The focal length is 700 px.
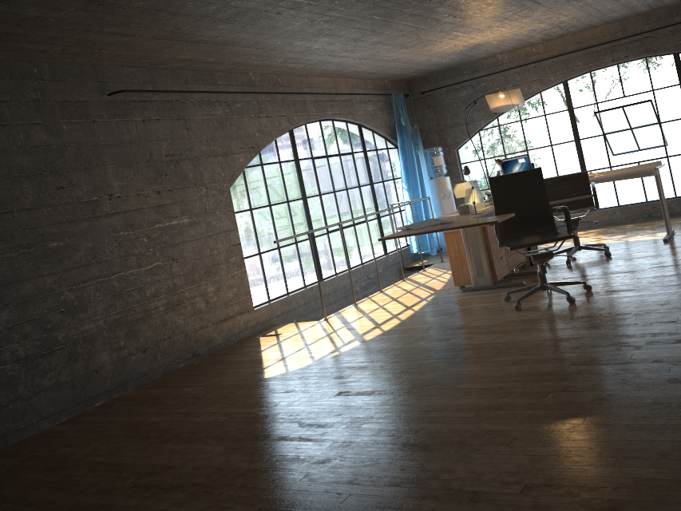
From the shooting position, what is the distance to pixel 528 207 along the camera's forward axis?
18.8 feet

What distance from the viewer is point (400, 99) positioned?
9554mm

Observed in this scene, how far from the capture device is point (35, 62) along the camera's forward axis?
197 inches

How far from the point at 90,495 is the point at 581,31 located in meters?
7.87

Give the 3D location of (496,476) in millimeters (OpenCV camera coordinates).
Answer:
(582, 817, 2749)

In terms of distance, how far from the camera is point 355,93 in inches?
336

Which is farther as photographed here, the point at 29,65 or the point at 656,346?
the point at 29,65

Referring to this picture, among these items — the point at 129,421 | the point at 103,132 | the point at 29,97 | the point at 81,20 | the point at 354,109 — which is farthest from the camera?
the point at 354,109

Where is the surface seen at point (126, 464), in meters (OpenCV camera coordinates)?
(-1.10, 1.07, 3.79)

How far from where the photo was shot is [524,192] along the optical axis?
18.7 ft

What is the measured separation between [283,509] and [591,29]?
7.78m

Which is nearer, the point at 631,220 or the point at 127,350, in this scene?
the point at 127,350

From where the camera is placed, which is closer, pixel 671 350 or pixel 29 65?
pixel 671 350

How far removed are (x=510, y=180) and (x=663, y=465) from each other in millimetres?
3416

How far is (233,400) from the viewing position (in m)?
4.57

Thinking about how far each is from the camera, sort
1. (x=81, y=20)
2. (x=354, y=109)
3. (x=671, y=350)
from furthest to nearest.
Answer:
(x=354, y=109), (x=81, y=20), (x=671, y=350)

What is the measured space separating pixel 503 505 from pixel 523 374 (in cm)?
142

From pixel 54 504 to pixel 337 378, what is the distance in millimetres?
1763

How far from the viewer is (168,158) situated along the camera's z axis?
19.7 feet

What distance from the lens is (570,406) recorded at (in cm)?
327

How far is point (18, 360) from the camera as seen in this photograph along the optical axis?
15.5 ft

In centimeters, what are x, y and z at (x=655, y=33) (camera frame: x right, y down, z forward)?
(384, -270, 834)

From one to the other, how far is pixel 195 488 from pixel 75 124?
10.3ft
